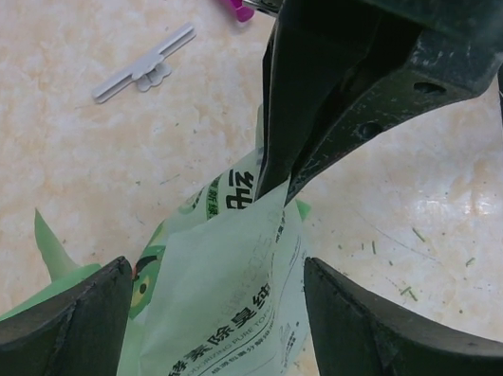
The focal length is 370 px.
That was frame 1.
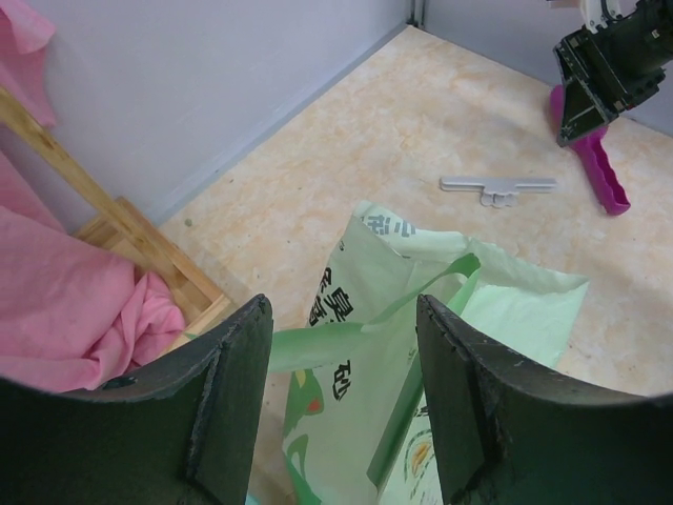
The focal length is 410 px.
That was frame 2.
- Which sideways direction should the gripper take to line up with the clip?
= right
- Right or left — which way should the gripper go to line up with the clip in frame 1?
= left
